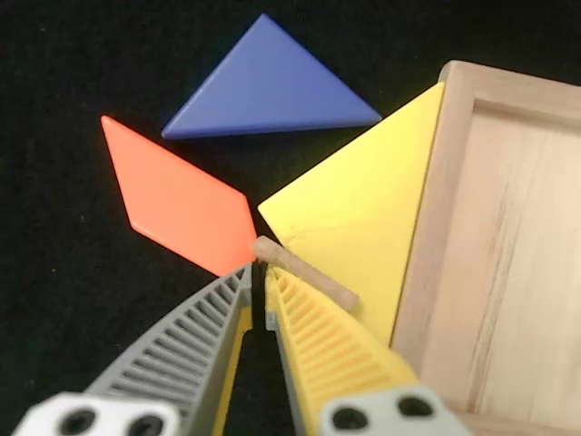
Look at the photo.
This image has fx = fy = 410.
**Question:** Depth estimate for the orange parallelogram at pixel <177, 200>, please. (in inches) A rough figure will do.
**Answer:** Maybe 5 in.

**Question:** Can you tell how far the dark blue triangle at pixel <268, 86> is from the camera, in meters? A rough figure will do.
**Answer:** 0.13 m from the camera.

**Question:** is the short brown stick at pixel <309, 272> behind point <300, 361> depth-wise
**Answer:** yes

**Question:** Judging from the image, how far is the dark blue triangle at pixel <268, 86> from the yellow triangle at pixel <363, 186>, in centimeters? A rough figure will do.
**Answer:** Around 4 cm.

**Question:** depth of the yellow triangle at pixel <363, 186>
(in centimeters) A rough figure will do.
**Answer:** Its depth is about 14 cm.

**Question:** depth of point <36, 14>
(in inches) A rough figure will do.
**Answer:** It's about 5 in away.

